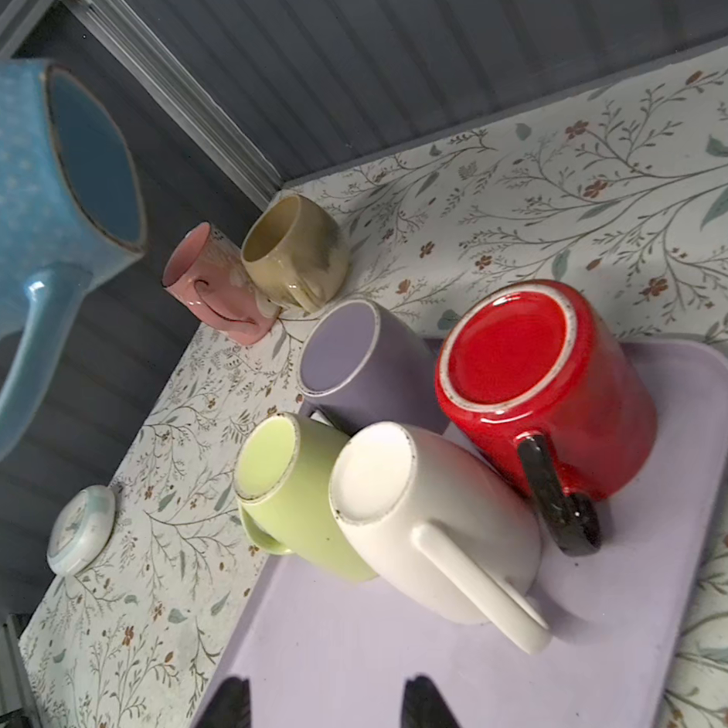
[request] To make the handle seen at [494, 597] bump the lilac mug seen at [365, 374] by a sideways shove, should the shove go rightward or leftward, as the camera sees it?
[reply] leftward
[request] For someone facing the lens head-on, which arm, left or right, could reach the pink mug seen at [206, 277] without crossing their body?
[reply] right
[request] If a wiper moved leftward across the whole photo, which would it pass later, the pink mug seen at [206, 277] or the handle?
[reply] the pink mug
[request] If this photo were converted to a disparity image with closer points shown lighter, which would be lighter, the pink mug seen at [206, 277] or the handle?
[reply] the handle
[request] If depth keying removed only the more distant of the pink mug seen at [206, 277] and the handle, would the handle disappear from the picture?
[reply] no
